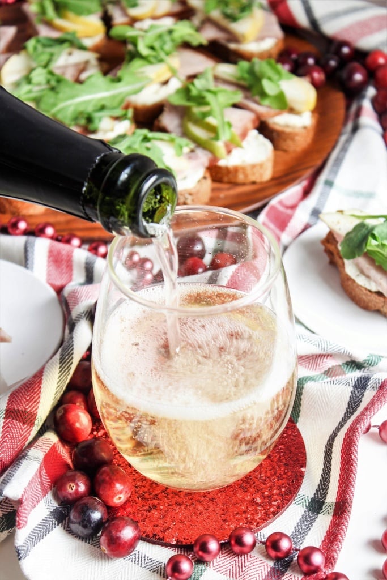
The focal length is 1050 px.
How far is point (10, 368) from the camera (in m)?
0.552
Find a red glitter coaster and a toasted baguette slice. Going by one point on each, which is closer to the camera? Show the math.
Red glitter coaster: at (216, 504), depth: about 50.1 cm
Toasted baguette slice: at (246, 162), depth: about 71.2 cm
Depths: 50.1 < 71.2
Answer: red glitter coaster
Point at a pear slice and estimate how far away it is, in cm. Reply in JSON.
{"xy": [203, 138], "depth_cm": 71.9}
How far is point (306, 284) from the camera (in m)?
0.623
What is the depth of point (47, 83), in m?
0.770
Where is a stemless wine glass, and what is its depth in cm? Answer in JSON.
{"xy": [196, 348], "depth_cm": 47.6}
